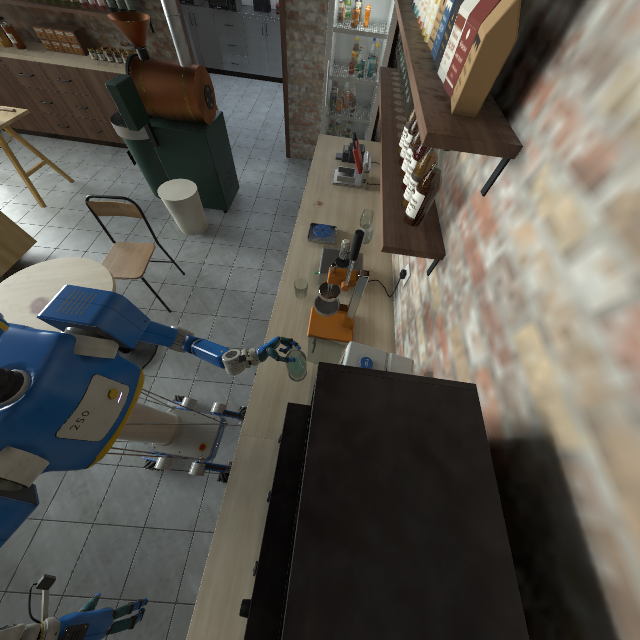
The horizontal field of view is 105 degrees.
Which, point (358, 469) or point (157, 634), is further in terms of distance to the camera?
point (157, 634)

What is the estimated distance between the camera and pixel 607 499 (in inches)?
12.17

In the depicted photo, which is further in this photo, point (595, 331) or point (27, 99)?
point (27, 99)

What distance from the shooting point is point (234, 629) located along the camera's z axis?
71.1cm

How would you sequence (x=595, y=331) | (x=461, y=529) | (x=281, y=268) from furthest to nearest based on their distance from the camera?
(x=281, y=268)
(x=595, y=331)
(x=461, y=529)

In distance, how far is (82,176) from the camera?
3.130 meters

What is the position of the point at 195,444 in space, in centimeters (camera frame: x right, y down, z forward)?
(-73.5, 73.5, 142.4)

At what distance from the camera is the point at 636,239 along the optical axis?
317 millimetres

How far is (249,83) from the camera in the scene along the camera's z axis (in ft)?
16.603

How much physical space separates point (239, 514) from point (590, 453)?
0.966 m

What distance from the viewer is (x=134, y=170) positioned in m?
3.273

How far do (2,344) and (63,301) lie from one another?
0.143m

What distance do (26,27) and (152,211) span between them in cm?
258.2

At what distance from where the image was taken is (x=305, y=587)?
0.273 meters

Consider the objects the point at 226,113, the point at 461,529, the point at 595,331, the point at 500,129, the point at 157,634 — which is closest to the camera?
the point at 461,529

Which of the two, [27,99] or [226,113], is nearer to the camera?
[27,99]

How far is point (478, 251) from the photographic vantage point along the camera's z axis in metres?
0.650

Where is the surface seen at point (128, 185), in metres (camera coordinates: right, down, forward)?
(-2.465, -1.731, 3.105)

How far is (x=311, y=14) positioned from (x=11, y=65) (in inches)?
138.28

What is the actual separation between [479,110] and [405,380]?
0.675 metres

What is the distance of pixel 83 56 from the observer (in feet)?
9.252

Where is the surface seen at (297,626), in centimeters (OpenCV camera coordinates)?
(-2.4, 32.7, 25.7)

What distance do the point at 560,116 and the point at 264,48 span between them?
670.9 cm
